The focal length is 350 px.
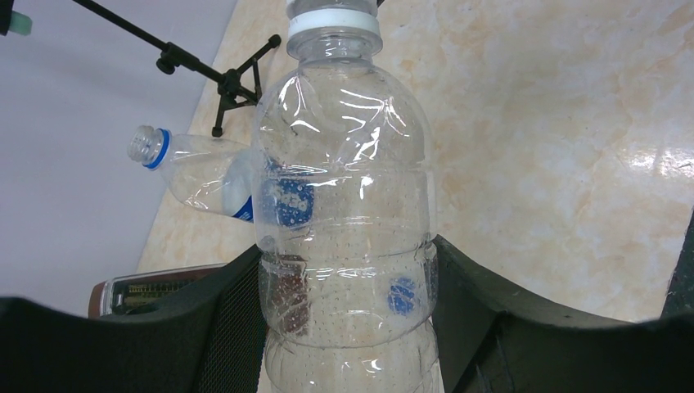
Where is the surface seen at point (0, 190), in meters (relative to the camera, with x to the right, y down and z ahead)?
(-0.491, -0.009, 0.488)

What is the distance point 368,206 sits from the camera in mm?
95

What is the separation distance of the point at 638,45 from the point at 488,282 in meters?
0.316

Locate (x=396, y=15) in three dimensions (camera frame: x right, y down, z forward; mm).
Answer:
(55, -227, 442)

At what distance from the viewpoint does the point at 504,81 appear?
346 mm

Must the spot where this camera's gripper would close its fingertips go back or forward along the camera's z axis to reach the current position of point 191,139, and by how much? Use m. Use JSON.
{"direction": "forward", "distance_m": 0.119}

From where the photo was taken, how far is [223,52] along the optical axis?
0.657 meters

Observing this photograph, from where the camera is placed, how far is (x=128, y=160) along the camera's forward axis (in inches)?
23.70

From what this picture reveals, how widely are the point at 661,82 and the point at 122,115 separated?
27.46 inches

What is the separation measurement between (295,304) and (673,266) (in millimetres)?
285

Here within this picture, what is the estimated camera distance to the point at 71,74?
0.518 meters

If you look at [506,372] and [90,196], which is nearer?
[506,372]

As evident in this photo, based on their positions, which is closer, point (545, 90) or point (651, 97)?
point (651, 97)

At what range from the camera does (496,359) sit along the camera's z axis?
7.9cm

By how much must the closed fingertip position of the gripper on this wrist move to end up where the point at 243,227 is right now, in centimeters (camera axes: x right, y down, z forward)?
(-15.8, 2.5, 36.2)

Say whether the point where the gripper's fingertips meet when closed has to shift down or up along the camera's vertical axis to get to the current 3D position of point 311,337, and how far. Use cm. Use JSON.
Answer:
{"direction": "down", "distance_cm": 2.1}

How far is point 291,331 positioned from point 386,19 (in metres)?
0.442

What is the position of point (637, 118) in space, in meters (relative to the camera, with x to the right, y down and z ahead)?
(0.227, -0.062, 0.279)

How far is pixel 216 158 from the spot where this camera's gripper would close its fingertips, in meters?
0.176

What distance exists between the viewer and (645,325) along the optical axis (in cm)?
4.4

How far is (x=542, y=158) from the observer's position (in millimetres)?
311

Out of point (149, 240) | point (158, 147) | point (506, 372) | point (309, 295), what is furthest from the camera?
point (149, 240)

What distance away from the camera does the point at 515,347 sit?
0.071 metres

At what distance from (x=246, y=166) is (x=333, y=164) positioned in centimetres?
21.8

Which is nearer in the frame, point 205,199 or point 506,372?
point 506,372

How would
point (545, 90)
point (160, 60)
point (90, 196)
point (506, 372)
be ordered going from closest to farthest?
point (506, 372) < point (545, 90) < point (160, 60) < point (90, 196)

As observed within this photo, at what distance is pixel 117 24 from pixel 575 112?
47.0 cm
